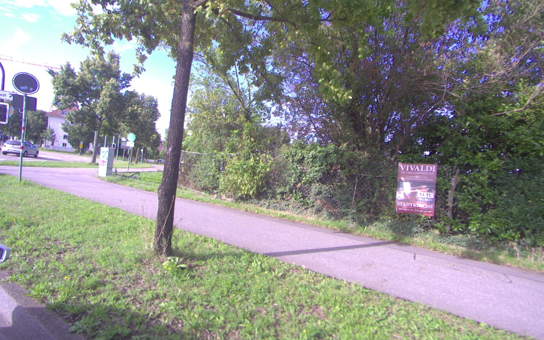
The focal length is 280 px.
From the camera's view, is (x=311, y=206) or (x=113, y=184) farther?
(x=113, y=184)

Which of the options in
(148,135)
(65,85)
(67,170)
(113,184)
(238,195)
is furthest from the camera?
(148,135)

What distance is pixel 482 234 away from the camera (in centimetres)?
601

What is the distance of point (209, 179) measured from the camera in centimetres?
1232

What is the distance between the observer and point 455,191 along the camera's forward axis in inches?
251

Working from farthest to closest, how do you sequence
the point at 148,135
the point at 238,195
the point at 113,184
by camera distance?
the point at 148,135 → the point at 113,184 → the point at 238,195

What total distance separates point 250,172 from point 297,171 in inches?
58.0

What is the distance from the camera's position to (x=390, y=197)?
7.19m

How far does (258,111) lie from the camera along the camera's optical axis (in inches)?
360

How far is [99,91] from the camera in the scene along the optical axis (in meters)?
24.7

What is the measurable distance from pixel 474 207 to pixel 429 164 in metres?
1.57

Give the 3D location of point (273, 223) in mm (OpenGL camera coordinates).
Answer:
(11, -1134, -7254)

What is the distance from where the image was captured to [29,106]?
9411 mm

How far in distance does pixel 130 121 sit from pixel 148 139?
12.2 metres

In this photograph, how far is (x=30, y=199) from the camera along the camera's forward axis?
6772 millimetres

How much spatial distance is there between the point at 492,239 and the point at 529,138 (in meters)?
2.09

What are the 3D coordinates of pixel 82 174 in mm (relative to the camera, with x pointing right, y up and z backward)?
(-10468, 156, -15319)

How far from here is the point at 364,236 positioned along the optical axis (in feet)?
21.9

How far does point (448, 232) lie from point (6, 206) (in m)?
9.44

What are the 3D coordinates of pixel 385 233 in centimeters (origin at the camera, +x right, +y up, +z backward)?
(276, -132, -689)

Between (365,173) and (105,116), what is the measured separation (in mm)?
27696

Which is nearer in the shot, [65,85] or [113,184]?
[113,184]

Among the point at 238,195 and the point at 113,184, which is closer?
the point at 238,195
